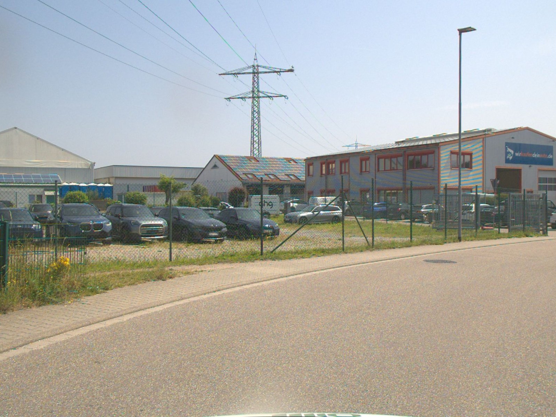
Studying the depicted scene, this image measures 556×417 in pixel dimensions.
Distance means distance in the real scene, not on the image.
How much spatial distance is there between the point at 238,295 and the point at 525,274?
707 centimetres

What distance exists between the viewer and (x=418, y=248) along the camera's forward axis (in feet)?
57.4

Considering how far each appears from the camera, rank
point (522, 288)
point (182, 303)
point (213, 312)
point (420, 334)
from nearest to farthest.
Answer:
point (420, 334), point (213, 312), point (182, 303), point (522, 288)

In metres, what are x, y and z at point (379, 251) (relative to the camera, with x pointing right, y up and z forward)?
(2.98, -1.21, 16.41)

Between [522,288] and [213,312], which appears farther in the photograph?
[522,288]

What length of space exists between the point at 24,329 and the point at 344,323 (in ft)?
12.5

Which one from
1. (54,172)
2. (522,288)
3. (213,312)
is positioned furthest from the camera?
(54,172)

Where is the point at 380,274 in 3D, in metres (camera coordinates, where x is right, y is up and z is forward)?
(2.17, -1.33, 11.86)

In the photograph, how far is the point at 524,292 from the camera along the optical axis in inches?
397

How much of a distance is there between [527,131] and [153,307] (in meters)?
58.5

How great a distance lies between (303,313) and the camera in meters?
7.75

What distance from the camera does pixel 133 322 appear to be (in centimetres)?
697

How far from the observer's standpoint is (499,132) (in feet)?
184

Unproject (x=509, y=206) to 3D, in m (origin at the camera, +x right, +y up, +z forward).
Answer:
(10.21, 0.10, 24.57)

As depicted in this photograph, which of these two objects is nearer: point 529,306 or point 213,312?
point 213,312

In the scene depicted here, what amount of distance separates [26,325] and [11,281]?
4.65ft

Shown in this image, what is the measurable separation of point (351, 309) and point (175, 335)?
108 inches

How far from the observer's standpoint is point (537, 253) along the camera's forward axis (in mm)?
17257

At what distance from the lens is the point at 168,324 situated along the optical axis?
6900mm

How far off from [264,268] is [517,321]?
573 centimetres

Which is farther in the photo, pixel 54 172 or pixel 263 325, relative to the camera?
pixel 54 172

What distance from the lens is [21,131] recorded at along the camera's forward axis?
252 ft

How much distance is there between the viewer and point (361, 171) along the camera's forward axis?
61901mm
